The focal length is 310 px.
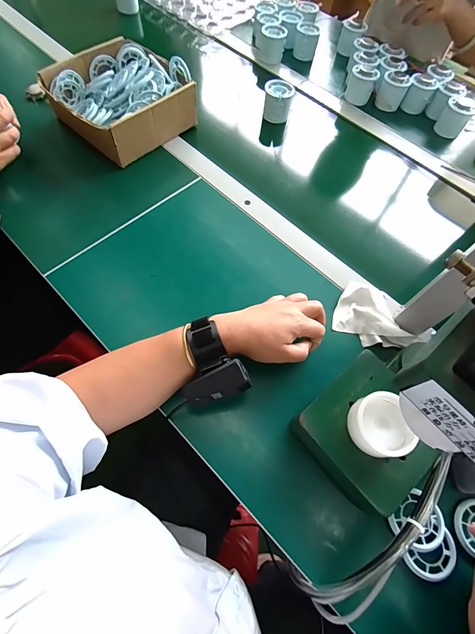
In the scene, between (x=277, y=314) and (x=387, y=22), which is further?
(x=387, y=22)

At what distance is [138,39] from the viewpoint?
876mm

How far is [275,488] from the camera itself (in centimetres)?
37.7

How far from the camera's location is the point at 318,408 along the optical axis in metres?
0.342

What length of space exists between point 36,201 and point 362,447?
0.620m

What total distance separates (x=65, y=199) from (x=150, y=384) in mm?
405

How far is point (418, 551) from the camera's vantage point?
1.066 feet

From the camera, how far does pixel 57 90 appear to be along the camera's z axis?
56.0 centimetres

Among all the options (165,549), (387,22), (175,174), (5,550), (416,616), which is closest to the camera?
(5,550)

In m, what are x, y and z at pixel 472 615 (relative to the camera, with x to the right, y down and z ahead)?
(0.203, 0.258, 0.272)

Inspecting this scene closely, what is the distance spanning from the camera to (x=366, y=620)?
1.060ft

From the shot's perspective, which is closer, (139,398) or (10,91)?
(139,398)

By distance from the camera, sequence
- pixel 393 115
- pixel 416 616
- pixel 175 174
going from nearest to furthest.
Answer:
pixel 416 616, pixel 175 174, pixel 393 115

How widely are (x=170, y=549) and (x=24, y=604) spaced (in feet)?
0.485

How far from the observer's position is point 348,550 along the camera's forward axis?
344mm

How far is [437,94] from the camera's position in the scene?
0.658 metres

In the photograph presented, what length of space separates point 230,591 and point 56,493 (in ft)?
0.688

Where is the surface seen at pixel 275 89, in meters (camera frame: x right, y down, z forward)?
(0.073, -0.438, 0.606)

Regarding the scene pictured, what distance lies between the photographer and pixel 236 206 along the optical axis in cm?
51.5

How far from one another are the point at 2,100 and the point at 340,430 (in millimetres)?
672

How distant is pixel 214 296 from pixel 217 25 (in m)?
0.786

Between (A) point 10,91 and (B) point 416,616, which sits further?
(A) point 10,91

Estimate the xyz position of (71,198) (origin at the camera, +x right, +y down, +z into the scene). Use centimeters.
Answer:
(-29.0, -20.6, 54.8)
